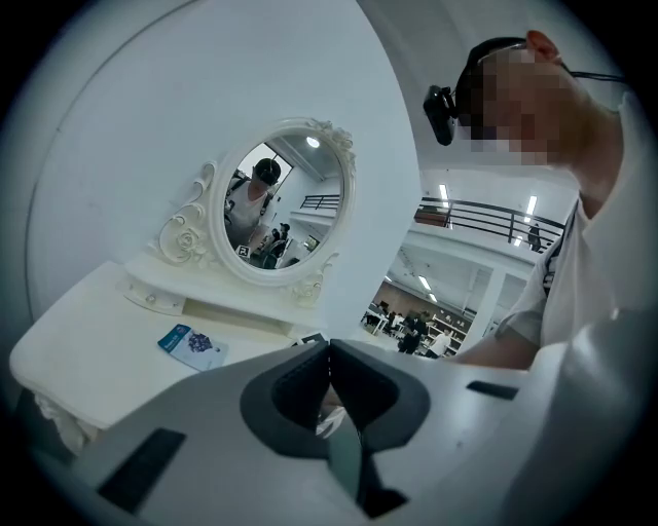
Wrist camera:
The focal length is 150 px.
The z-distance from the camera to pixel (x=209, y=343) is 310 millimeters.
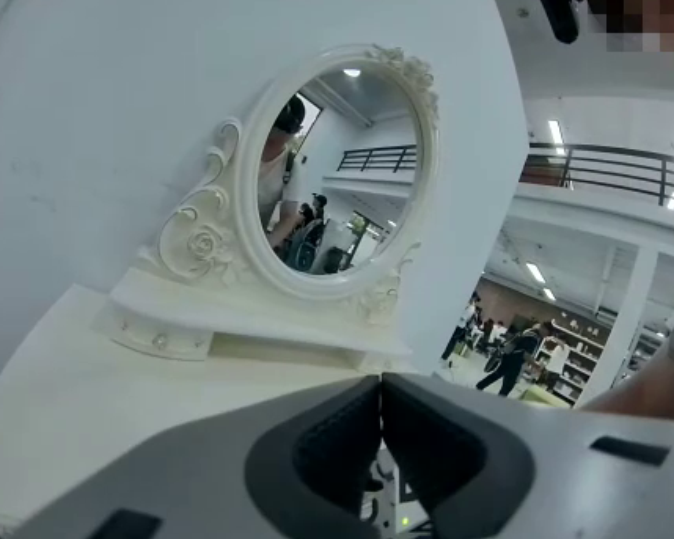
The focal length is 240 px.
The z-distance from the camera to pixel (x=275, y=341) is 603 millimeters.
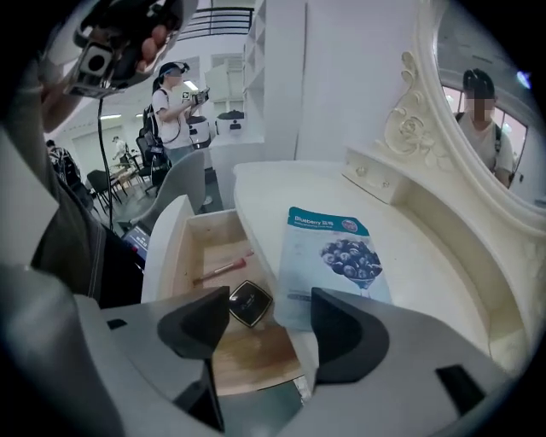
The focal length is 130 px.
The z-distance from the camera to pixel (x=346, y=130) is 430 millimeters.
